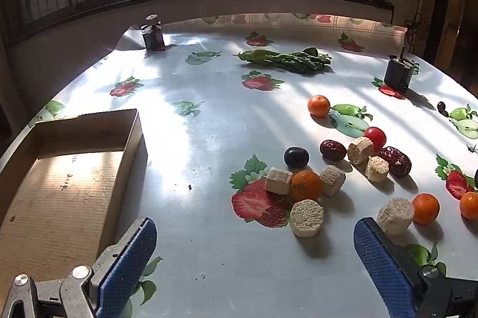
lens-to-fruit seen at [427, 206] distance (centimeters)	20.2
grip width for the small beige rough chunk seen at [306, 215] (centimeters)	2.9
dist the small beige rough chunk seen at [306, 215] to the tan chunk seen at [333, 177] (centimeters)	5.2
